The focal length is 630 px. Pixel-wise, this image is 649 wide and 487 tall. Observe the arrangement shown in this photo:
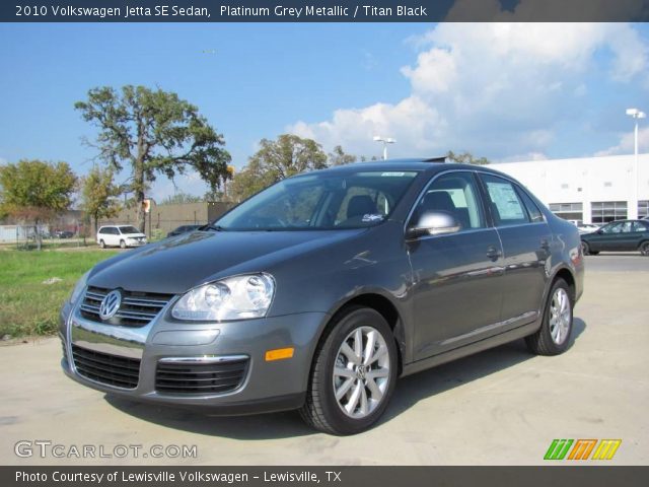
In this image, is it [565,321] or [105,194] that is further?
[105,194]

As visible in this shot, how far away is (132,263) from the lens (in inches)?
153

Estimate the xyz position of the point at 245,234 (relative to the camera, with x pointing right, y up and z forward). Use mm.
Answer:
(-535, 59, 4254)

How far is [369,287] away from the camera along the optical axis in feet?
12.2

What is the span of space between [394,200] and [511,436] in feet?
5.56

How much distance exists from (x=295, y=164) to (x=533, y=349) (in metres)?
42.5

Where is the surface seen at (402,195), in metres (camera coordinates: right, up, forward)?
(0.54, 0.34, 4.38)

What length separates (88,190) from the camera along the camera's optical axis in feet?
175

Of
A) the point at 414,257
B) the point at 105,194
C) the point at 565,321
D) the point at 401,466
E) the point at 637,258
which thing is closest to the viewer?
the point at 401,466

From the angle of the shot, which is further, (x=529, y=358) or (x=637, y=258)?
(x=637, y=258)

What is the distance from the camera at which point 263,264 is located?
3.45 m

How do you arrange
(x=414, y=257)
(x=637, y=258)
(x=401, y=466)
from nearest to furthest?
(x=401, y=466)
(x=414, y=257)
(x=637, y=258)

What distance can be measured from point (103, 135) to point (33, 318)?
1824 inches

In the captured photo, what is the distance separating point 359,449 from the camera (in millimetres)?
3477

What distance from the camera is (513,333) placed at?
5.11 metres

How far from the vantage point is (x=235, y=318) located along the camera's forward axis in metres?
3.28

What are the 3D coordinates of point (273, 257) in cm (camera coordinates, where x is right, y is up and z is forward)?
(-29, -8, 354)

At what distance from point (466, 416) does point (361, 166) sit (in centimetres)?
208

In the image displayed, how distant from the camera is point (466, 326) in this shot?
4504 millimetres

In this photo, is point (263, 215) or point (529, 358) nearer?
point (263, 215)

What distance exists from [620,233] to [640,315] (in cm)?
1816

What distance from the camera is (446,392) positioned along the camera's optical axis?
4.64 m

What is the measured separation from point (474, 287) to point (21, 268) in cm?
1576
